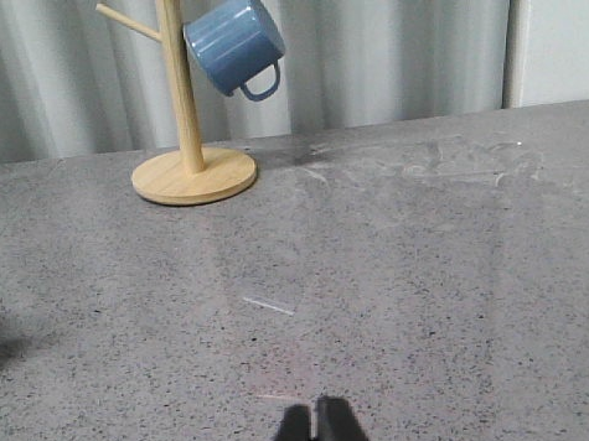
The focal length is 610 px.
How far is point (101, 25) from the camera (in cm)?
67.8
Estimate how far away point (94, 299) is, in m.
0.454
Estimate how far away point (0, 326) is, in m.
0.433
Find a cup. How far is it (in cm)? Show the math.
Pixel: (233, 42)
Edge pixels: (205, 72), (278, 31)
Apparent size = √((278 − 205)² + (72 − 31)²) = 84 px
Physical size ≈ 7.9 cm
Distance from the camera = focal length × physical size ÷ apparent size = 610 × 7.9 ÷ 84 = 57.4 cm
